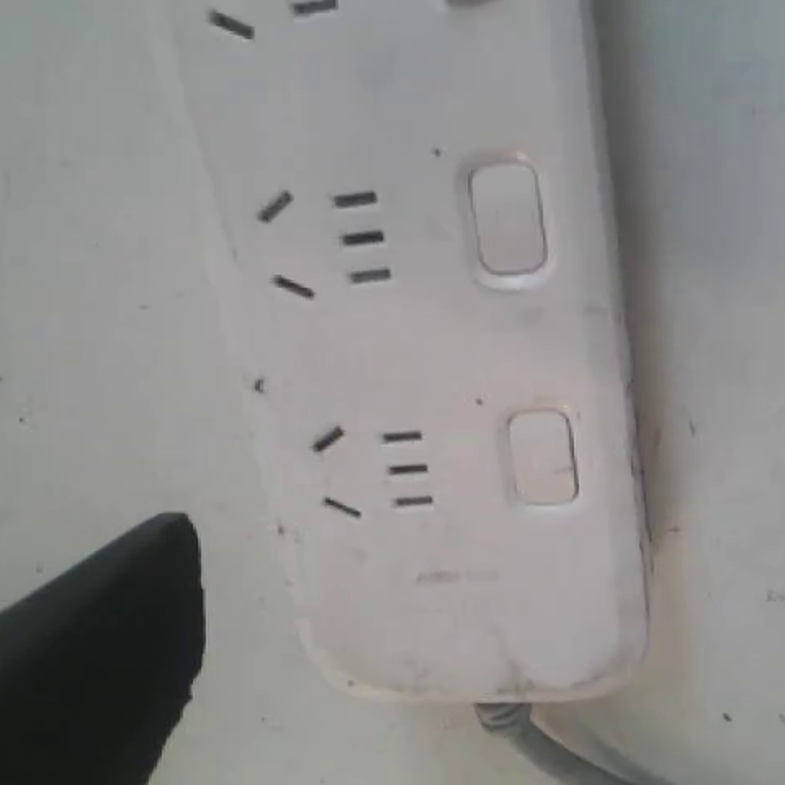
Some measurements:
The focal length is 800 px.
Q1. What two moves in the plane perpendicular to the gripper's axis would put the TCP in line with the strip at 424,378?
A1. left by 1.5 cm, up by 2.0 cm

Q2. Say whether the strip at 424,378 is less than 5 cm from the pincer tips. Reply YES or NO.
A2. YES

